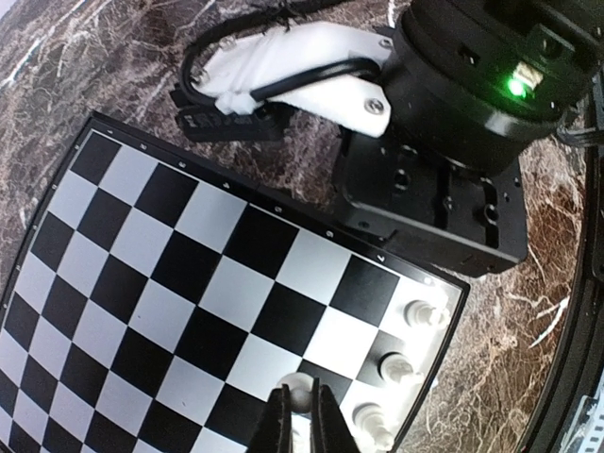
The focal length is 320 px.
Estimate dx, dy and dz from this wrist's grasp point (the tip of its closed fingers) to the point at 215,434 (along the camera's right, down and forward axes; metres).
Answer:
(-0.047, 0.062, 0.061)

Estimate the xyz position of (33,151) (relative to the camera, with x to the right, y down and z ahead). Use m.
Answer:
(-0.216, -0.063, 0.203)

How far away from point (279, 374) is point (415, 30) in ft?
0.539

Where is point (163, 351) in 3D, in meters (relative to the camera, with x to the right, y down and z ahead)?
(-0.073, 0.069, 0.163)

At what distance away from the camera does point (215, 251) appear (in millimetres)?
175

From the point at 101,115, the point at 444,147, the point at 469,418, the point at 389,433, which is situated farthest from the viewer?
the point at 101,115

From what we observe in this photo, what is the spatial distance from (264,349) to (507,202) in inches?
5.32

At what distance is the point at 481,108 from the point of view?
68mm

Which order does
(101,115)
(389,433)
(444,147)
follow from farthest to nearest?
(101,115) → (389,433) → (444,147)

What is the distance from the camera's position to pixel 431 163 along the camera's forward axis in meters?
0.093

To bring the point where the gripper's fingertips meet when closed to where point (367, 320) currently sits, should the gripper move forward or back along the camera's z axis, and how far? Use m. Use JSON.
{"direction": "forward", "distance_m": 0.077}

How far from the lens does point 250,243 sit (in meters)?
0.177

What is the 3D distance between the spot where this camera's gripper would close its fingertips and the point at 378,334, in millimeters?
87

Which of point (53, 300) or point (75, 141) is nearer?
point (53, 300)

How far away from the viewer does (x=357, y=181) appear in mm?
87

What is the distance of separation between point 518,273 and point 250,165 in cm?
20.1

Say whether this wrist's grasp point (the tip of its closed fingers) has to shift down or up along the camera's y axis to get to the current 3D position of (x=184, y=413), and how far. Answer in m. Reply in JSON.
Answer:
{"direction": "down", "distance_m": 0.051}

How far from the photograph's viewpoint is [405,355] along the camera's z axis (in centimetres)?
16.5

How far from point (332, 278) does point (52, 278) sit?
177mm

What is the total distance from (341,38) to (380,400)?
176 millimetres

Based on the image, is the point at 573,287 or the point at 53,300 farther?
the point at 573,287

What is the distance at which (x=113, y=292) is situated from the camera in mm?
168

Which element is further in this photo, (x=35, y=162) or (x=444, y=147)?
(x=35, y=162)

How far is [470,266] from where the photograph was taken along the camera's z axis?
95mm

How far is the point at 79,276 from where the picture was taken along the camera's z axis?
0.554 feet

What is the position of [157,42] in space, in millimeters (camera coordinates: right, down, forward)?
(-114, -155, 224)

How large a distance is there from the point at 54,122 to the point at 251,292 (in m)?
0.218
